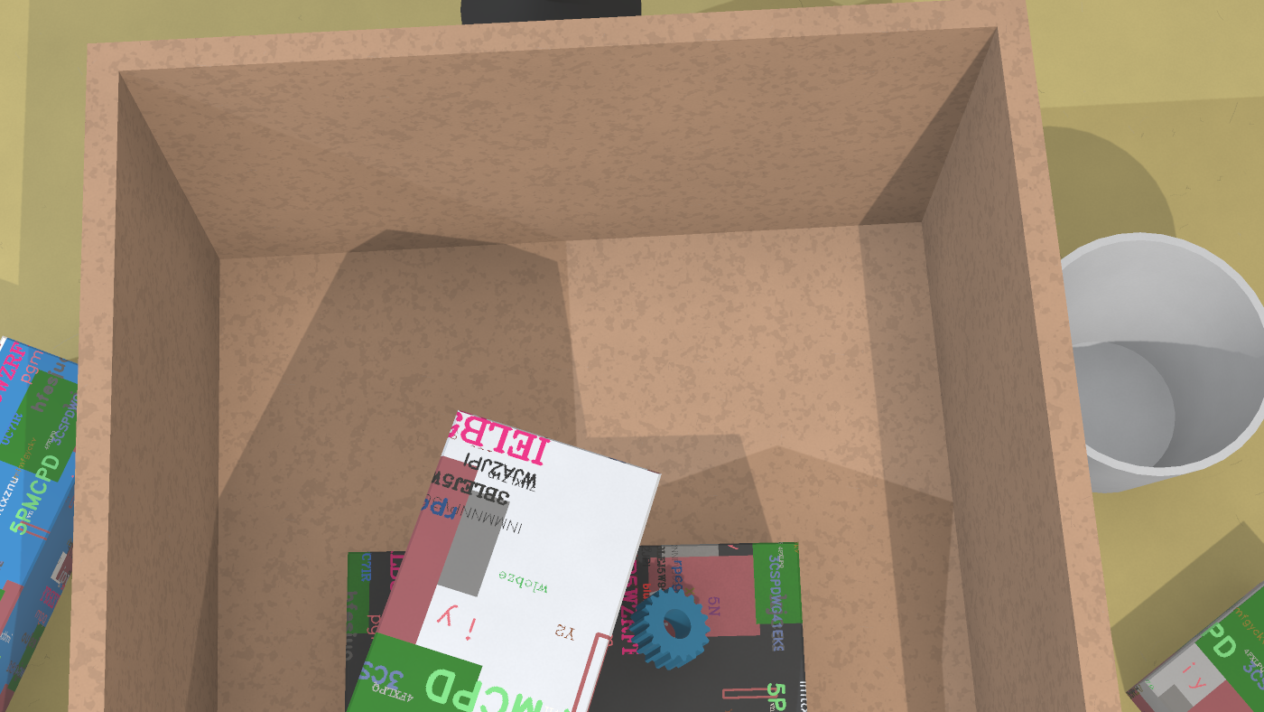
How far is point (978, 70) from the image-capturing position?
66.3cm

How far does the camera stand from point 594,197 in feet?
2.453

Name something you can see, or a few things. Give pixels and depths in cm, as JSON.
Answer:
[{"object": "gear", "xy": [656, 632], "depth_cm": 65.5}]

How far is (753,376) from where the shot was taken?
2.531 feet

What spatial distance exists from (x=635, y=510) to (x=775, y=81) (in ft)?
0.502

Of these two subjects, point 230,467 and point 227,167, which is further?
point 230,467

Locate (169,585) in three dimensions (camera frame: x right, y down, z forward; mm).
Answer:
(-154, 77, 659)

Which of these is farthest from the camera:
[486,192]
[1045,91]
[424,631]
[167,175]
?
[1045,91]

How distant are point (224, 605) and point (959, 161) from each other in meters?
0.317

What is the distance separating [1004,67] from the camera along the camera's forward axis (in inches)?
24.75

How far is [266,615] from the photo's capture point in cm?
74.1

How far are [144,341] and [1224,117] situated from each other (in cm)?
44.4

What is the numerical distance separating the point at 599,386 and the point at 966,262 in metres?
0.154

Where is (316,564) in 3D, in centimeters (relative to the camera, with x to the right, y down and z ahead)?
(-11.9, 7.9, 74.7)

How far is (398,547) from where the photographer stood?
749 mm

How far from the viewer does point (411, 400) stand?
767 mm

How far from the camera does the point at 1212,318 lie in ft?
2.385

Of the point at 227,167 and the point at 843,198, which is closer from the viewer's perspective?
the point at 227,167
